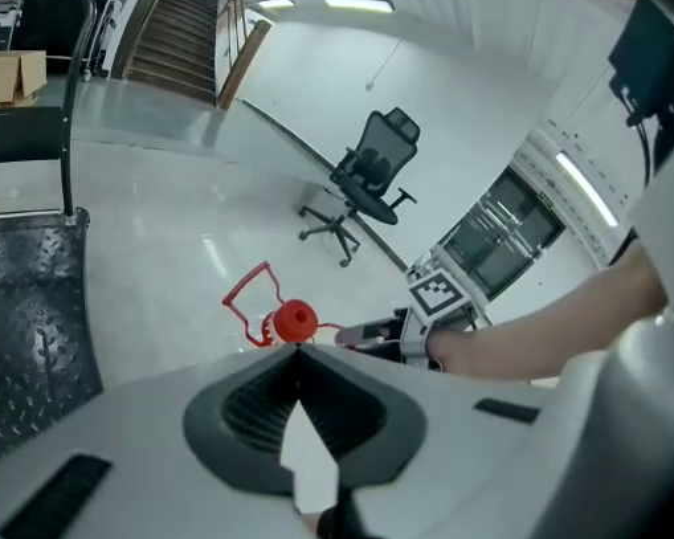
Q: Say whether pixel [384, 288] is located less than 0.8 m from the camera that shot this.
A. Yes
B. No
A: B
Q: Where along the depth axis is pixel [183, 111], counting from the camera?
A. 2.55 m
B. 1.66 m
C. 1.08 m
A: C
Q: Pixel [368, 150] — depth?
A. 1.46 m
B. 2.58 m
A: A
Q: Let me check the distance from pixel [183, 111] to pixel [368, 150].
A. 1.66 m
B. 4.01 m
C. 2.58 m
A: A
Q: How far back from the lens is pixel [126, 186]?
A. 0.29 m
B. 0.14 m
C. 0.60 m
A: C
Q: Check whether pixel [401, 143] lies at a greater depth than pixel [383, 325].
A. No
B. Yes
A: B
